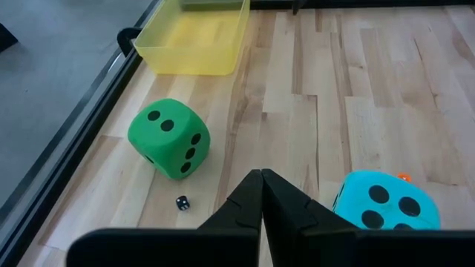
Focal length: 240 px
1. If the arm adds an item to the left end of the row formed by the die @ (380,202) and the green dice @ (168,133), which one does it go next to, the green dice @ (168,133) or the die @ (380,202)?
the green dice
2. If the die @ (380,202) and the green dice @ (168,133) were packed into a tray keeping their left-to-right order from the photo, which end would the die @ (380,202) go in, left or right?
right
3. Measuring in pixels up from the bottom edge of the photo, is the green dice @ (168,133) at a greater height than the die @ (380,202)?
yes
